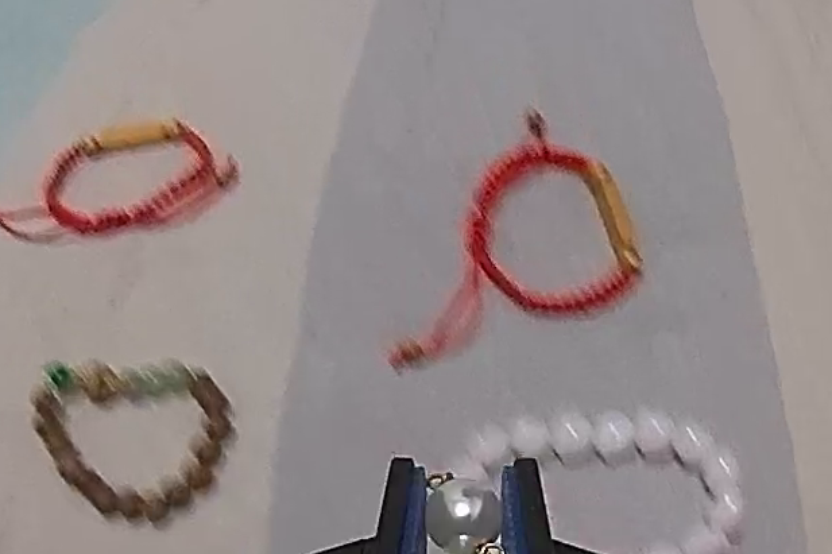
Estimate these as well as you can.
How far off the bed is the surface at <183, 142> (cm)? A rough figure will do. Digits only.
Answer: 0
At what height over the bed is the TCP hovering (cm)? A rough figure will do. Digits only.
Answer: 8
